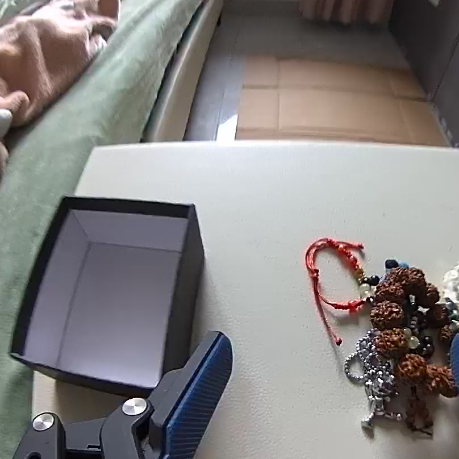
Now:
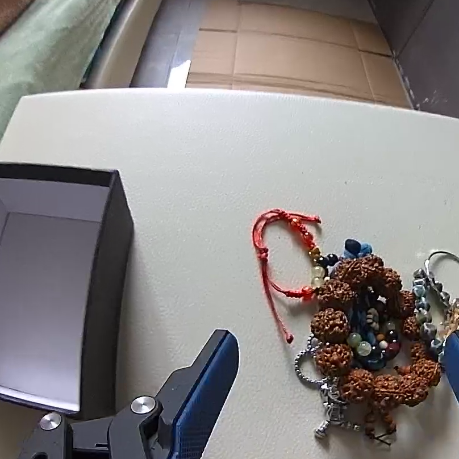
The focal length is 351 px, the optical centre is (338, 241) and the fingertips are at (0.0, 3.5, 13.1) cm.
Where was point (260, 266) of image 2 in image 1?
[312, 285]
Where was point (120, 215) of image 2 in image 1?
[195, 244]
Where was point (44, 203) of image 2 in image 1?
[126, 233]
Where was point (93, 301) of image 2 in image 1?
[174, 313]
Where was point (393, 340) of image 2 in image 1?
[428, 345]
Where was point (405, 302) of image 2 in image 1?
[442, 312]
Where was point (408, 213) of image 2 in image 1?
[441, 238]
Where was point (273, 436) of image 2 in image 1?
[323, 428]
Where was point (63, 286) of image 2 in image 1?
[144, 303]
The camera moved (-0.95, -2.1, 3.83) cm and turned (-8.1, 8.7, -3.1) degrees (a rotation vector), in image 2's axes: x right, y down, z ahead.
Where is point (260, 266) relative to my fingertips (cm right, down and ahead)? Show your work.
Match in image 1: (312, 285)
Lens distortion: small
Corrected for the turn = (312, 285) rotated by (8.1, -8.7, 3.1) degrees = (257, 233)
Parallax in y = 233 - 266 = -33 px
Pixels from centre = 233 - 241 = -8 px
Depth = (focal length * move down - pixels from centre * move ahead) / parallax = (351 * (-2.1) - (-8) * 3.83) / (-33) = (-737.1 - (-30.64)) / (-33) = -706.46 / (-33) = 21.4 cm
Right of the camera ≈ -4.9 cm
Down from the camera ≈ 1.6 cm
Offset = (right, down, depth) - fingertips = (-4.9, 1.6, 21.4) - (0.0, 3.5, 13.1) = (-4.9, -1.9, 8.3) cm
If I closed now, would that point be between the fingertips? no
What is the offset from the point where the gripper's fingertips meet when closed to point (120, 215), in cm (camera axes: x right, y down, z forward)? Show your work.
Match in image 1: (195, 244)
Lens distortion: too large to triangulate
Depth by eye ≈ 15.3 cm
Right of the camera ≈ -11.1 cm
Down from the camera ≈ -1.3 cm
Offset = (right, down, depth) - fingertips = (-11.1, -1.3, 15.3) - (0.0, 3.5, 13.1) = (-11.1, -4.8, 2.2) cm
If I closed now, would that point be between the fingertips? no
